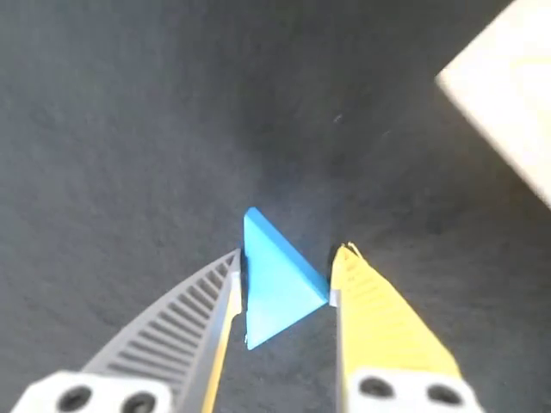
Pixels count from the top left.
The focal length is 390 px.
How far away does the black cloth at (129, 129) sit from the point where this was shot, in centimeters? 14.4 cm
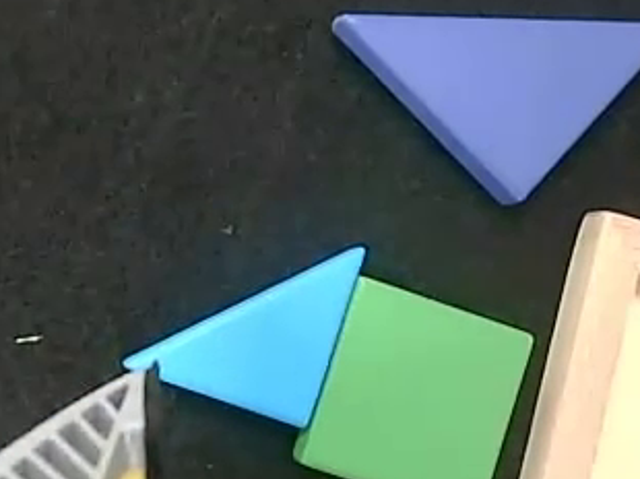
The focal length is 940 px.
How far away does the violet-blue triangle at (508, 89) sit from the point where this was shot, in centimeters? 17.6 cm
